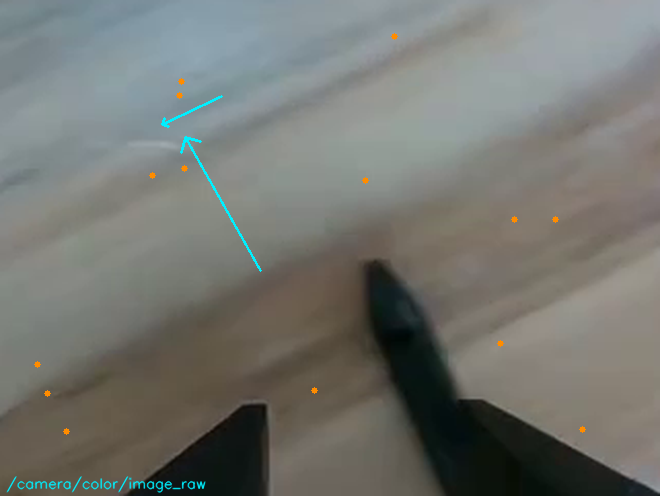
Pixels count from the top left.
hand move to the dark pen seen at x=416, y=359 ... 11 mm right, then 8 mm up, then 12 mm forward
